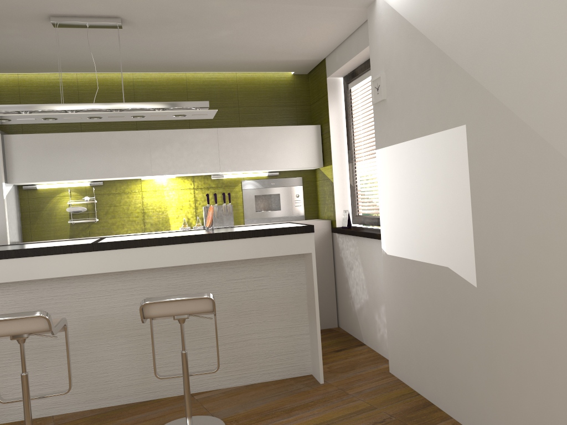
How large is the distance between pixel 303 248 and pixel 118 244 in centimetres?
124

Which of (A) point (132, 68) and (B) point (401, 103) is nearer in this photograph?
(B) point (401, 103)

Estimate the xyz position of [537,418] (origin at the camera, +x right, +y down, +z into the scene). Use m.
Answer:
(1.13, 0.91, 2.18)

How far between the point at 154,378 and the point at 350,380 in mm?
1379

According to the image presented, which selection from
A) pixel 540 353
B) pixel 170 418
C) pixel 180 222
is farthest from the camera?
pixel 180 222

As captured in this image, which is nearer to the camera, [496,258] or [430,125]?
[496,258]

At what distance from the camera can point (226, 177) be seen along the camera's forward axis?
201 inches

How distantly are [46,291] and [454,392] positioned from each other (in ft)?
8.62

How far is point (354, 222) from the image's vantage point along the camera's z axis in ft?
15.7

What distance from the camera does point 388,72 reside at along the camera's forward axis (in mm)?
3307

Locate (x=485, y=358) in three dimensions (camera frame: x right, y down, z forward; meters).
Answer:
(1.03, 0.75, 2.50)

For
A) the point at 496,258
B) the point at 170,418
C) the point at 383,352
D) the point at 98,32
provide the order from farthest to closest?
the point at 383,352 > the point at 98,32 > the point at 170,418 > the point at 496,258

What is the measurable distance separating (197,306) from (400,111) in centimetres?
177

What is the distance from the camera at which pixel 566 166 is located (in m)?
1.92

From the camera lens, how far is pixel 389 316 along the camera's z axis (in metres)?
3.56

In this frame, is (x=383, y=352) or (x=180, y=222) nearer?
(x=383, y=352)

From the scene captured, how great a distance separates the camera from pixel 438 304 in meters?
2.90

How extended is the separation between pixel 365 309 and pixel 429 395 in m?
1.24

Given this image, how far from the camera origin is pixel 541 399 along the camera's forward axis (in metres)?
2.14

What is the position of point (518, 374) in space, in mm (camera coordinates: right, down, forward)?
(1089, 753, 2276)

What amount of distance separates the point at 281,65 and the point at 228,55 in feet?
2.13

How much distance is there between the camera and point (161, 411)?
320cm

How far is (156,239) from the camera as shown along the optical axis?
126 inches
